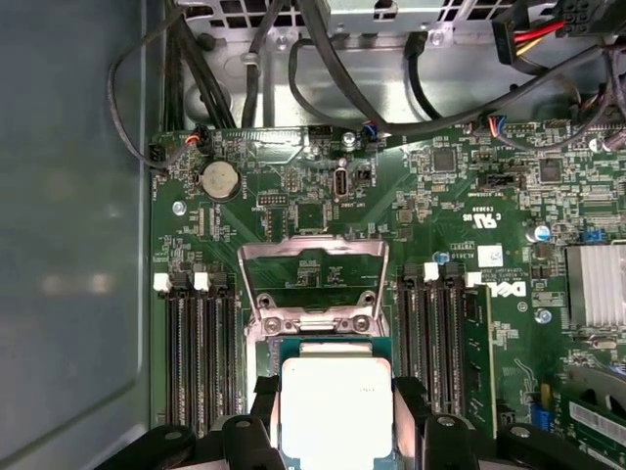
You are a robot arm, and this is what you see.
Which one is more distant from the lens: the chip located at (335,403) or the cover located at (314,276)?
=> the cover
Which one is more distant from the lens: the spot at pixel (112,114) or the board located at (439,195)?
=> the board located at (439,195)
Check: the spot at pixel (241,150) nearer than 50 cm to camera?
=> yes
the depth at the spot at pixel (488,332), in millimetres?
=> 173 mm
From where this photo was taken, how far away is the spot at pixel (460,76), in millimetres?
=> 229 mm
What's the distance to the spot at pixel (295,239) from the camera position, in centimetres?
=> 20.9 cm
